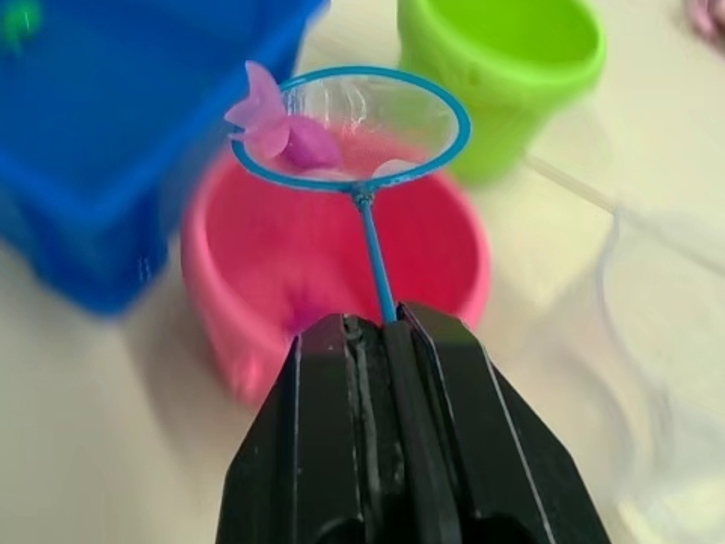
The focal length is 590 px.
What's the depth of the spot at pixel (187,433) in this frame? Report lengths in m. About 0.268 metres from the camera.
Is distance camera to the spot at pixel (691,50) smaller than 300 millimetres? No
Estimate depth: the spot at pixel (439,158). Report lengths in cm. Around 21.3 centimetres.
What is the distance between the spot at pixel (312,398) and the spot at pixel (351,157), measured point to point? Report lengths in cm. Around 14.4 centimetres, point to point.
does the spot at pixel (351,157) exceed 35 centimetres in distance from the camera No
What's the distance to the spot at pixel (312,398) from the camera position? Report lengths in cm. Around 6.5 centimetres.
